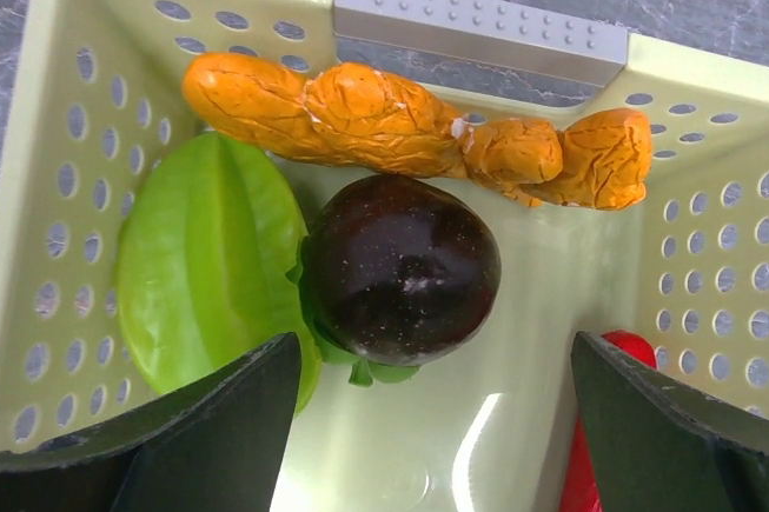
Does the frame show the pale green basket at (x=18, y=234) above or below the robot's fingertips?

above

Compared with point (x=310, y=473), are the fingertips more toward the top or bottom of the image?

top

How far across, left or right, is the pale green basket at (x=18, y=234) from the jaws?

90 millimetres to the left

